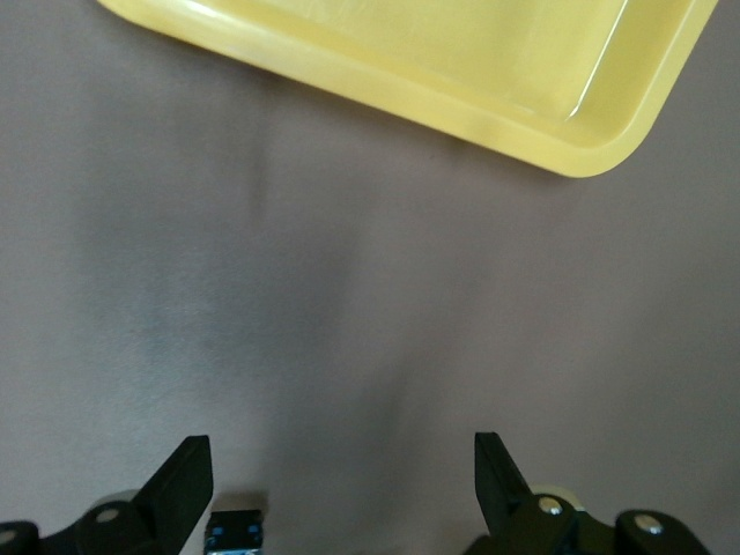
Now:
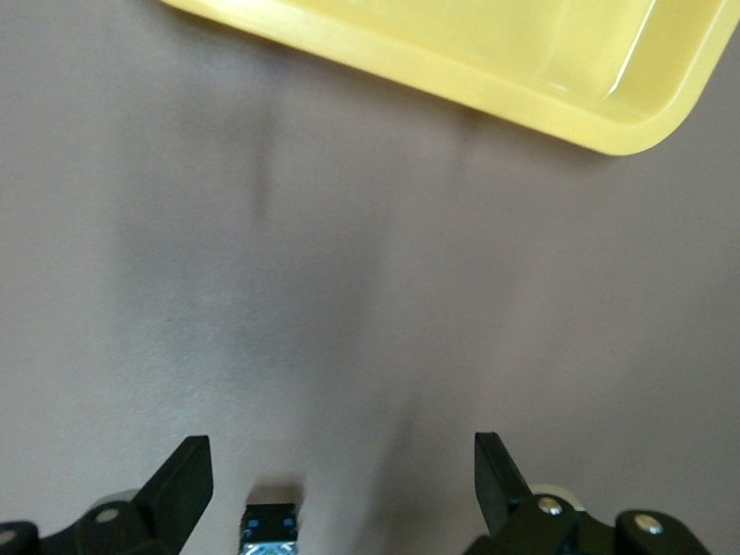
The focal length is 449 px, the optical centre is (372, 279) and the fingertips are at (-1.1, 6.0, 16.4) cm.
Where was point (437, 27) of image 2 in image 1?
[410, 49]
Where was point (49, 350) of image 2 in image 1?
[5, 360]
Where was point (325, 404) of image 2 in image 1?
[292, 412]
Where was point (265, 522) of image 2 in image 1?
[229, 529]
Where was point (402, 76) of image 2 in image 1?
[385, 104]
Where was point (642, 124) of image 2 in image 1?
[600, 148]
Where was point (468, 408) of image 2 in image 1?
[442, 410]
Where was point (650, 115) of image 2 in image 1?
[608, 139]
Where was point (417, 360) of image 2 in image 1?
[391, 364]
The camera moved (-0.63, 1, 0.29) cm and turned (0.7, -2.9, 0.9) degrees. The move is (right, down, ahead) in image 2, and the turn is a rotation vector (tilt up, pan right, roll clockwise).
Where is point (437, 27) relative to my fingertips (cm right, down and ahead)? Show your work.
In image 1: (410, 49)
Lens distortion: small, but the parallax is too slight for a reliable depth
Estimated depth ≈ 19.9 cm
Right of the camera = (x − centre x) × depth / focal length = (437 − 372) × 19.9 / 449 = 2.9 cm
Down from the camera = (y − centre y) × depth / focal length = (27 − 279) × 19.9 / 449 = -11.2 cm
From the fingertips = (right, down, depth) − fingertips = (2.9, -11.2, 19.9) − (-1.1, 6.0, 16.4) = (4.0, -17.2, 3.5) cm
Between the fingers? no
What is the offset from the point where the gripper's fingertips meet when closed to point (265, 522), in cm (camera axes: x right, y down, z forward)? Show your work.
In image 1: (229, 529)
Lens distortion: small
With the camera's turn undone = (229, 529) rotated by (-0.7, 2.9, -0.9) degrees = (257, 535)
Parallax in y = 535 − 522 = 13 px
Pixels from centre = 535 − 279 = 256 px
Depth = (focal length × move down − pixels from centre × move ahead) / parallax = (449 × 1 − 256 × 0.29) / 13 = (449 − 74.24) / 13 = 374.76 / 13 = 28.8 cm
Right of the camera ≈ -7.0 cm
Down from the camera ≈ 15.8 cm
From the fingertips = (right, down, depth) − fingertips = (-7.0, 15.8, 28.8) − (-1.1, 6.0, 16.4) = (-5.9, 9.8, 12.4) cm
Between the fingers? no
